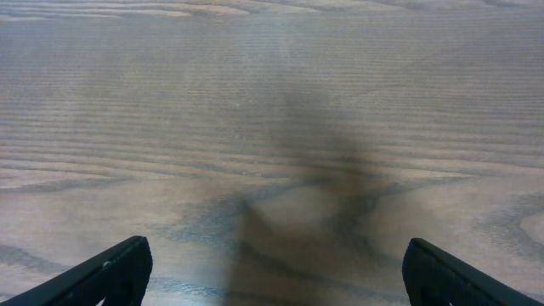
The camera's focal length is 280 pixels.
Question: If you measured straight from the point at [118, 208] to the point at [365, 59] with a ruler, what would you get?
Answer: 9.5 inches

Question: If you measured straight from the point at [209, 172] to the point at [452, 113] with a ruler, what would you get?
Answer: 7.9 inches

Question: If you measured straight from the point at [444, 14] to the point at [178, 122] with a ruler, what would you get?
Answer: 10.9 inches

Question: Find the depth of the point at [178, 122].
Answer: 9.1 inches

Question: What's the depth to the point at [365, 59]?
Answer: 9.9 inches

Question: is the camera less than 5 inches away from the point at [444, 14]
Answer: nope

